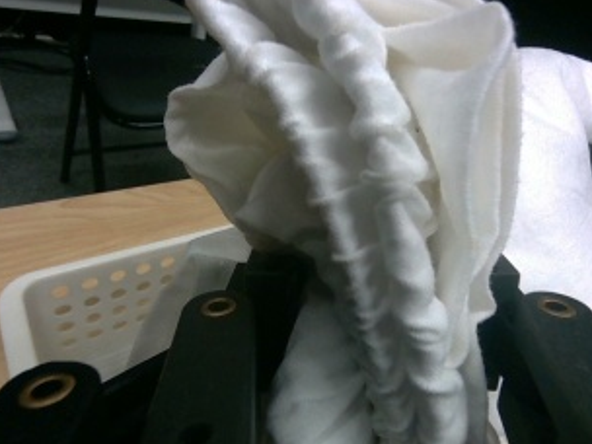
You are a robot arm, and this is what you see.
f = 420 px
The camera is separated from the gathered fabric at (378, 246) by 64 mm.
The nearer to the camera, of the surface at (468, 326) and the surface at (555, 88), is the surface at (468, 326).
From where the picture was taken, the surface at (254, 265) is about 84 mm away.
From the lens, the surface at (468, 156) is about 61 mm away.
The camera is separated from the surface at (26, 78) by 1611 mm.
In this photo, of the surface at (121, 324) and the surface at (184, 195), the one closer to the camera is the surface at (121, 324).
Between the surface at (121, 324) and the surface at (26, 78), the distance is 1703 mm.
